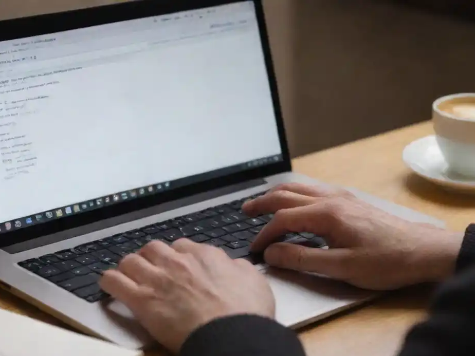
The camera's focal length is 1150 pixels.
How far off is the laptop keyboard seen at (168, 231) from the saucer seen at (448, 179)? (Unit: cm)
The distance is about 31.4 centimeters.
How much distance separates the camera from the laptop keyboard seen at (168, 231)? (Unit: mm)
The depth is 1040 millimeters.
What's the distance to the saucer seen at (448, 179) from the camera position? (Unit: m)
It's 1.174 meters away.
